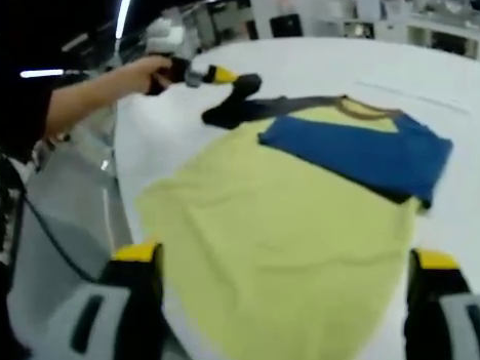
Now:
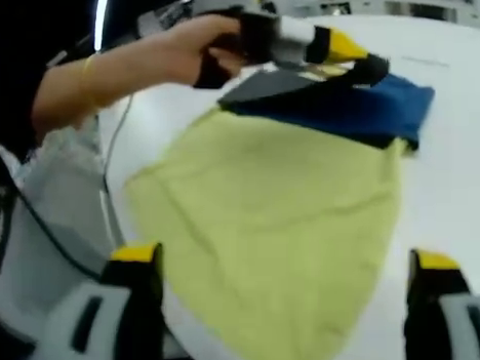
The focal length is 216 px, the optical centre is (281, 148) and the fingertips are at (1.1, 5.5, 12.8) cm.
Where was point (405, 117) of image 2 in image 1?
[422, 172]
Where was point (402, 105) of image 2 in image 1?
[420, 158]
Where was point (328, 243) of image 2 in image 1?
[339, 290]
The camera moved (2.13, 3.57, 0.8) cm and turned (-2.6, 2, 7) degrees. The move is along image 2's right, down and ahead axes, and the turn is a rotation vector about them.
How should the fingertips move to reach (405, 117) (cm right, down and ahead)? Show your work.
Match in image 1: (422, 172)
Lens distortion: too large to triangulate
Depth by eye ~ 22.7 cm
Right of the camera ~ 14.9 cm
Down from the camera ~ -3.8 cm
From the fingertips = (right, down, depth) - fingertips = (14.9, -3.8, 22.7) - (1.1, 5.5, 12.8) = (13.8, -9.3, 9.9) cm
Between the fingers? no
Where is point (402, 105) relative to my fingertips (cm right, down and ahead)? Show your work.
Match in image 1: (420, 158)
Lens distortion: too large to triangulate
Depth by eye ~ 25.3 cm
Right of the camera ~ 16.2 cm
Down from the camera ~ -5.8 cm
From the fingertips = (right, down, depth) - fingertips = (16.2, -5.8, 25.3) - (1.1, 5.5, 12.8) = (15.1, -11.3, 12.5) cm
Between the fingers? no
